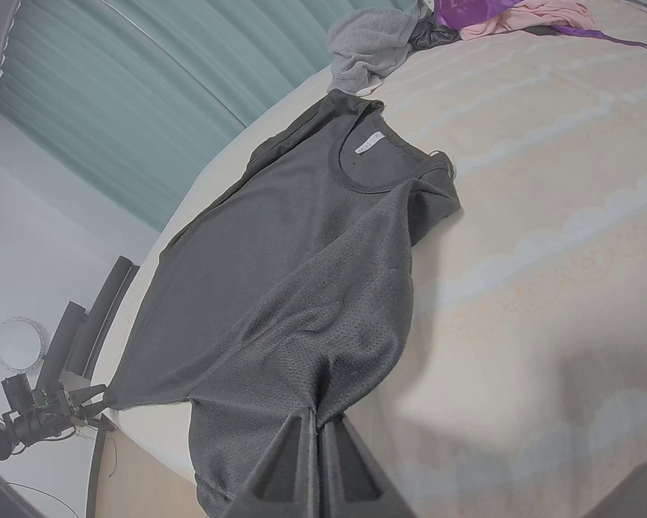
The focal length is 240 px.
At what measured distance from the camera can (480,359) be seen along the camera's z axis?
0.260 ft

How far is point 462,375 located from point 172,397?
0.795ft

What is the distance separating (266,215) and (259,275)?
0.084 m

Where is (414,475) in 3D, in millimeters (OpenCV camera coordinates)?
(37, 81, 65)

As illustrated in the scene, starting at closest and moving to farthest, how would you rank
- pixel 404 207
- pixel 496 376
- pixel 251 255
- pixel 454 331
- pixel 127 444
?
pixel 496 376
pixel 454 331
pixel 404 207
pixel 251 255
pixel 127 444

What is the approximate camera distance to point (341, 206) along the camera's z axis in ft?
0.608

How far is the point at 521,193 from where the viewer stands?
0.107 m

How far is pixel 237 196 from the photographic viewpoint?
1.142ft

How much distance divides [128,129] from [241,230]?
2125 millimetres

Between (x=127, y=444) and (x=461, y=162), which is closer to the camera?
(x=461, y=162)

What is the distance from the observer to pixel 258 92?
4.471 feet

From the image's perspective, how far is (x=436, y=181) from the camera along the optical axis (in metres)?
0.132

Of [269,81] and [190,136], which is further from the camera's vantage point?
[190,136]

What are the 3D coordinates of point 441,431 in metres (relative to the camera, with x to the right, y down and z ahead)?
(0.047, 0.064, 0.071)

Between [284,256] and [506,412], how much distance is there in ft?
0.574

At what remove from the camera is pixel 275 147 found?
37.6cm

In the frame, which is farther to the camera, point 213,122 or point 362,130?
point 213,122

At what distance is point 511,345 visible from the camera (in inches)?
2.94

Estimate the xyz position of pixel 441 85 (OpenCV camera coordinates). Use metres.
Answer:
(0.136, -0.203, 0.228)

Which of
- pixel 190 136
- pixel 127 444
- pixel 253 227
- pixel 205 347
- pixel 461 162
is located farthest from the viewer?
pixel 190 136

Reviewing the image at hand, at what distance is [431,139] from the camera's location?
180 mm

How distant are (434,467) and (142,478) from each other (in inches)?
65.11

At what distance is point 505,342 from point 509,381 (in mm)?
15
